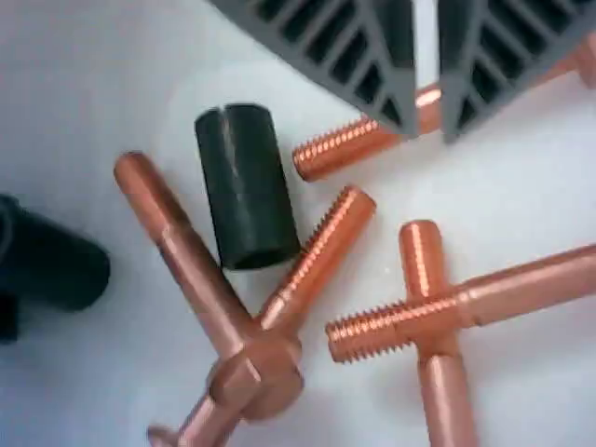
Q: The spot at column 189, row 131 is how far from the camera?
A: I'd estimate 0.201 m.
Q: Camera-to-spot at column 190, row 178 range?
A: It's 0.201 m away.
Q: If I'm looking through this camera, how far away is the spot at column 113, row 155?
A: Somewhere near 0.201 m.
